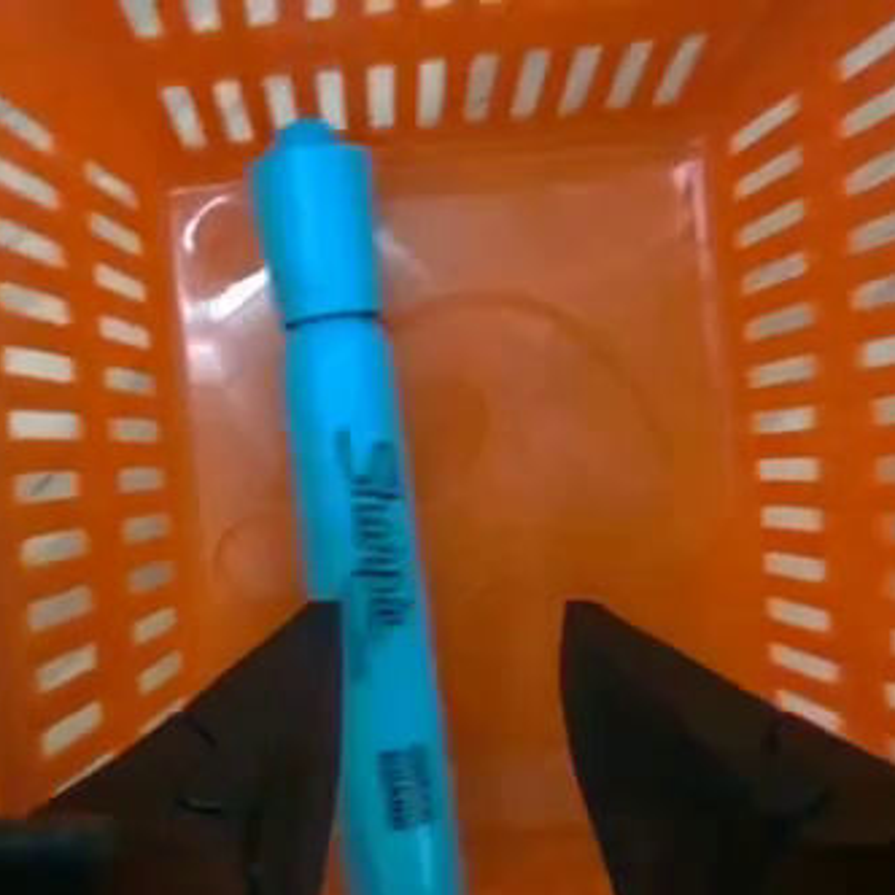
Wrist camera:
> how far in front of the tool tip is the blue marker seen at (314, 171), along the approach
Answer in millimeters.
35 mm
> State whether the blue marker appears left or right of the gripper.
left
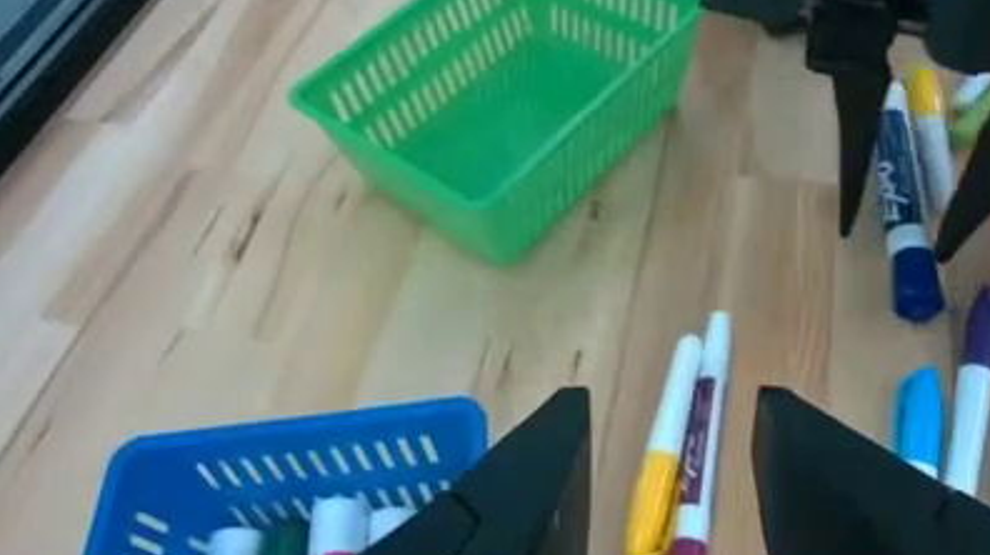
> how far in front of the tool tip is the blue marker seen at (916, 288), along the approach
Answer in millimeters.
186 mm
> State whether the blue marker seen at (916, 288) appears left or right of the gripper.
right
